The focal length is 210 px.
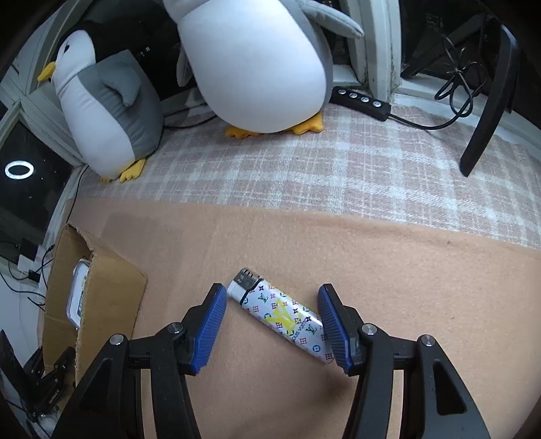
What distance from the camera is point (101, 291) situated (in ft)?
0.389

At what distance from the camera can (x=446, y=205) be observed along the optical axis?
118mm

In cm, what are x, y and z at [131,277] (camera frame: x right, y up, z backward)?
(-12.4, -3.8, -15.1)

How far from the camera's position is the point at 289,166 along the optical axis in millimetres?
172

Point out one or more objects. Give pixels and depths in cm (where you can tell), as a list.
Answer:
- patterned white lighter (281,314): 11.8 cm
- black stand leg (487,111)
- black inline switch (362,101): 16.7 cm

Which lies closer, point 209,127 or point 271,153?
point 271,153

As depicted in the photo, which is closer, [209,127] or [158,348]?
[158,348]

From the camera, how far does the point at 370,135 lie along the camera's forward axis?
16.2 cm

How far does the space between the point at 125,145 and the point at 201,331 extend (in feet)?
0.925

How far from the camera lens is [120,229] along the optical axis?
0.719 feet

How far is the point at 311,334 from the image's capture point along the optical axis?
10.9 cm

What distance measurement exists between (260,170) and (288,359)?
0.502ft

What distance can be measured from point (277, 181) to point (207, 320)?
124mm

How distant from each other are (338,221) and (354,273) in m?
0.038

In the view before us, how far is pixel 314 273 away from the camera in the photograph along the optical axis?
13.2cm

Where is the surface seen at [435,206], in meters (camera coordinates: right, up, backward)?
(0.124, 0.021, -0.121)

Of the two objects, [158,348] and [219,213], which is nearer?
[158,348]

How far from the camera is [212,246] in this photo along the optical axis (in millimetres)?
164
